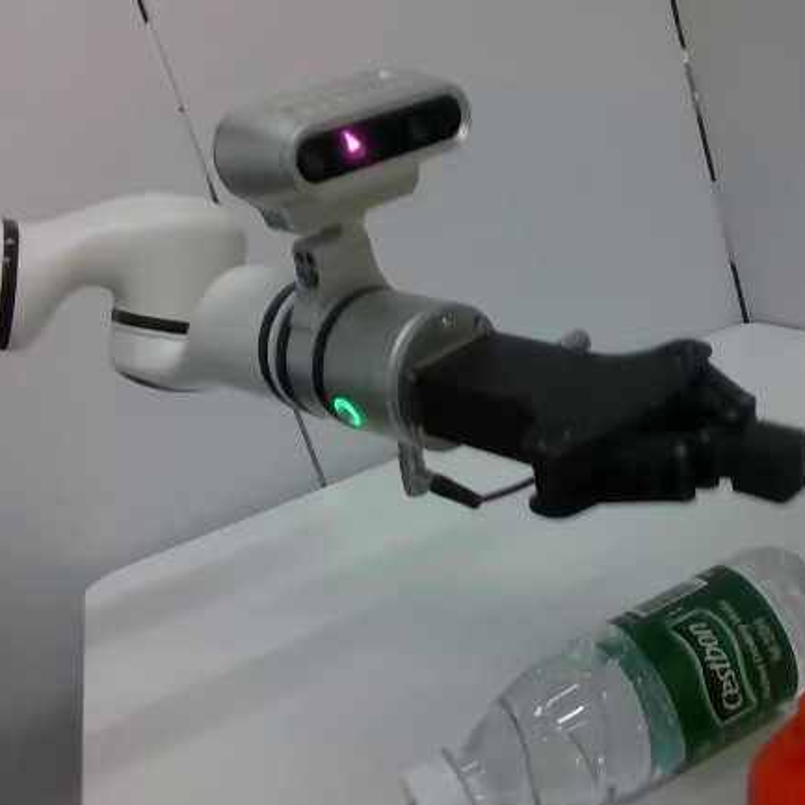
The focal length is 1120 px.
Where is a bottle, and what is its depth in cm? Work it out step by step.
Location: (701, 664)
Edge pixels: (585, 638), (660, 779)
Span in pixels = √((660 - 585)² + (779 - 638)²) = 160 px
True span ≈ 5.7 cm
Distance = focal length × true span / span in pixels = 1120 × 5.7 / 160 = 39.9 cm
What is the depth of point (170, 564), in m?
0.84
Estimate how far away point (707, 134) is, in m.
0.94
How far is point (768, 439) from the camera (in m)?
0.35
